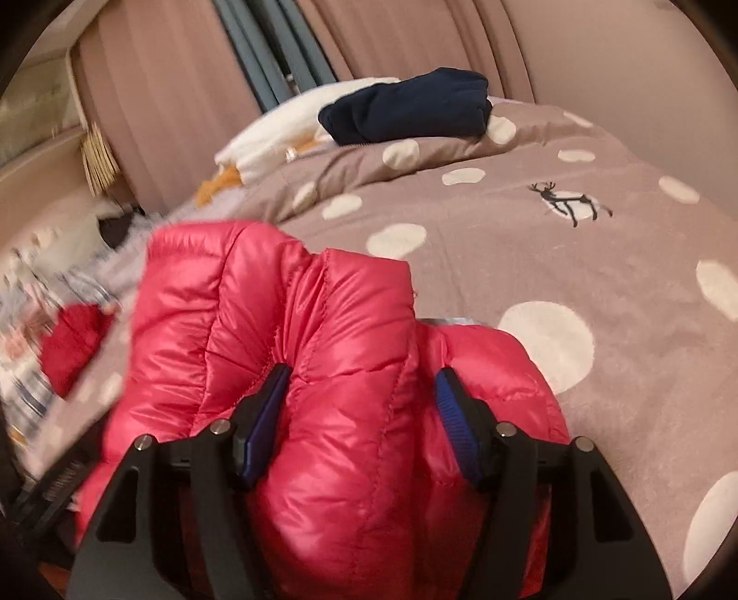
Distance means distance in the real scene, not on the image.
direct distance the spot at 375,136–the spot at 567,502 - 563 millimetres
distance camera to the spot at 483,128 - 398 millimetres
sensor-to-spot at 221,129 distance - 1095 millimetres
